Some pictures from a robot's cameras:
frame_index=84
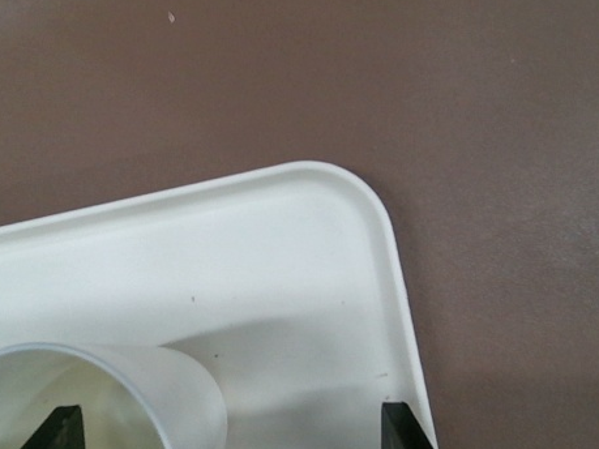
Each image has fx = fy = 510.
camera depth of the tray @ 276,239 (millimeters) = 204
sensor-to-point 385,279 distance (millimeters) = 195
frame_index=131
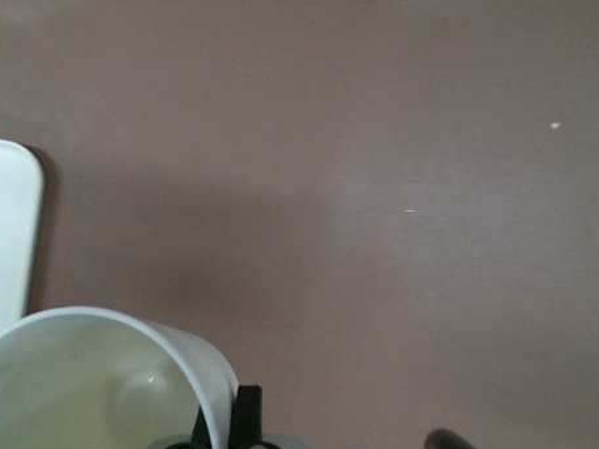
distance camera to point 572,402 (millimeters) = 401
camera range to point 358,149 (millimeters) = 405
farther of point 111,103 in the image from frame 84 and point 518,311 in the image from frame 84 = point 111,103 in the image from frame 84
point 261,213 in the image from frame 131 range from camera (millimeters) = 410
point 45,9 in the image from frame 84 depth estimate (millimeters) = 232
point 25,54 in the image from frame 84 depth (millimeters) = 231
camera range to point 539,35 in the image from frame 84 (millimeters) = 205
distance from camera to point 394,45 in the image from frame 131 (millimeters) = 402
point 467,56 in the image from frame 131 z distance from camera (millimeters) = 400
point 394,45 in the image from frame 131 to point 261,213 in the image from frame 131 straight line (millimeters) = 169
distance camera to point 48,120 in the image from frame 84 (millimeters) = 225
